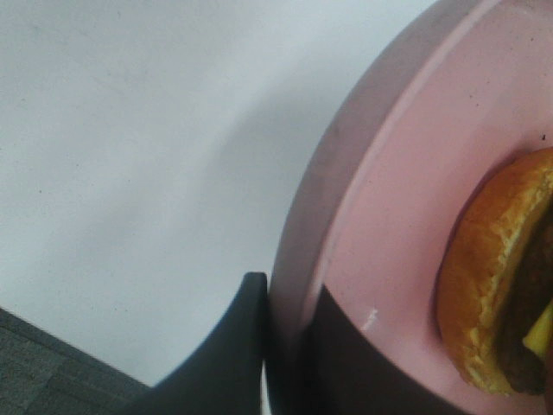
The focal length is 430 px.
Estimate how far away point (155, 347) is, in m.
0.272
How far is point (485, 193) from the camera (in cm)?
14.6
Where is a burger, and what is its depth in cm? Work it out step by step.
Pixel: (506, 277)
Edges: (494, 173), (494, 392)
Size in pixels = 392 - 173 = 219 px
Actual size ≈ 7.1 cm
Distance = focal length * actual size / size in pixels = 430 * 7.1 / 219 = 13.9 cm
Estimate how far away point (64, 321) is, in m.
0.238
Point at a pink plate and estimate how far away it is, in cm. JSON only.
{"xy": [389, 217], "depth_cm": 13.1}
